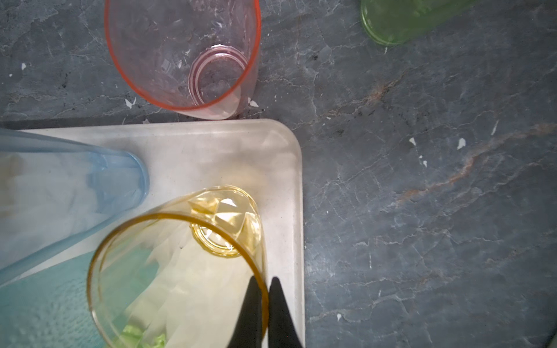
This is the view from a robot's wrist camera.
(1) From the camera, how far is point (367,250)? Use a full sentence.
Solution: The camera is separated from point (367,250) by 203mm.
(2) From the camera, how far is point (297,69)? Use a full sentence.
Solution: The camera is separated from point (297,69) by 190mm.
(3) From the camera, how far is point (396,177)? Use a full sentence.
Solution: The camera is separated from point (396,177) by 196mm.
(4) From the camera, how far is point (88,166)? Use a full sentence.
Solution: The camera is separated from point (88,166) by 133mm.
